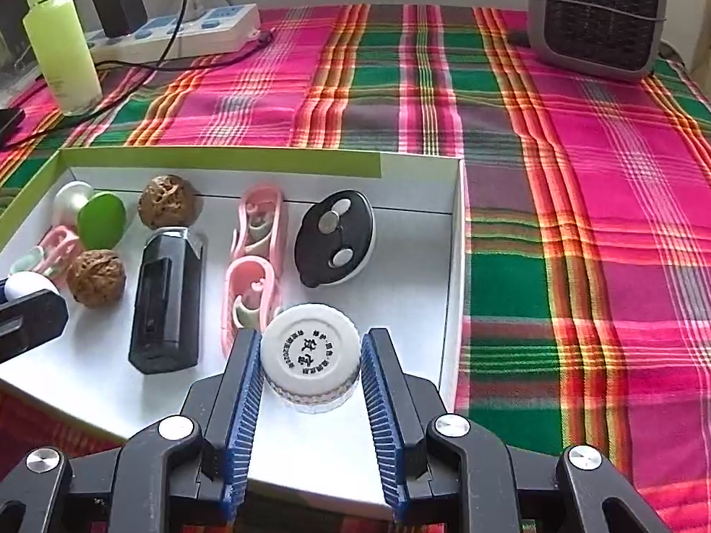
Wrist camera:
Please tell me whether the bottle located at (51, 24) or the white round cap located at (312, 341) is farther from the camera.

the bottle

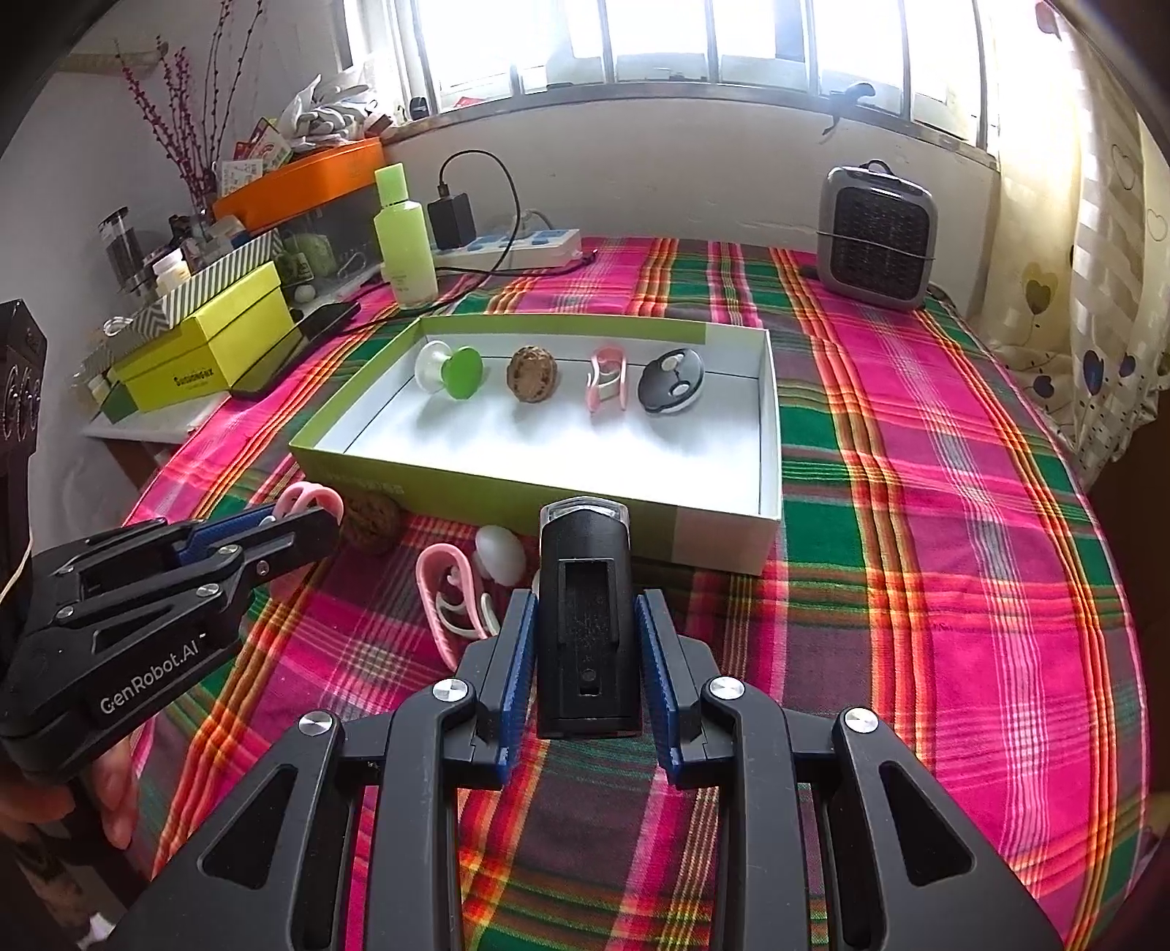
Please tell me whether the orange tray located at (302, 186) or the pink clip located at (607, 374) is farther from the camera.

the orange tray

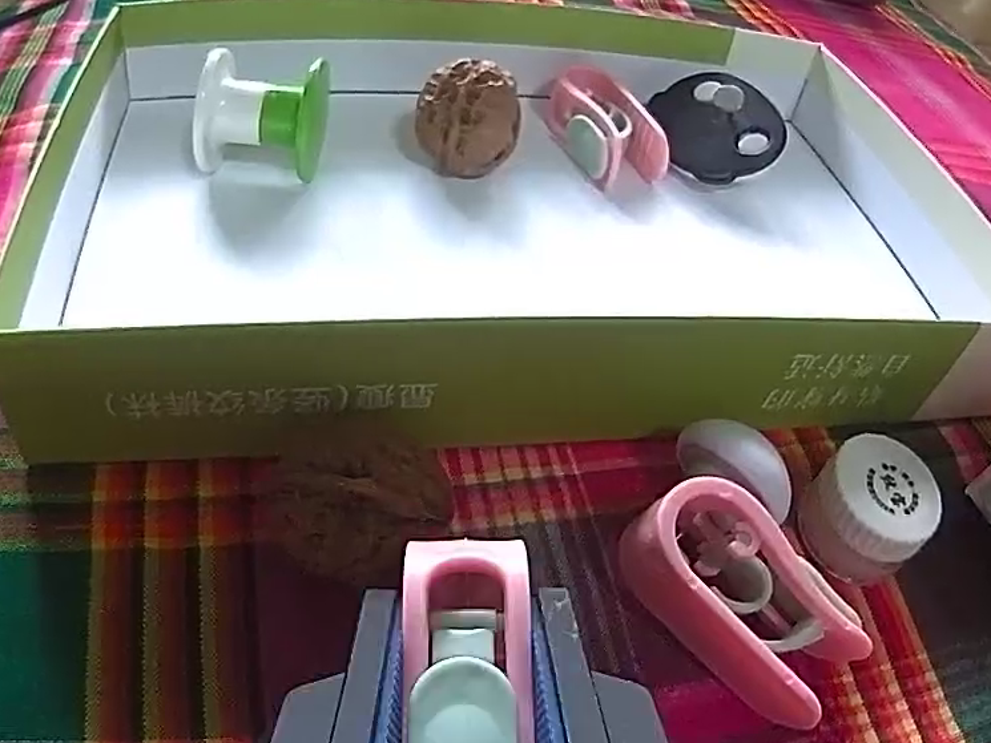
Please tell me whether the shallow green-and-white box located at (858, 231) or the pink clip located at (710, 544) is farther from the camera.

the shallow green-and-white box

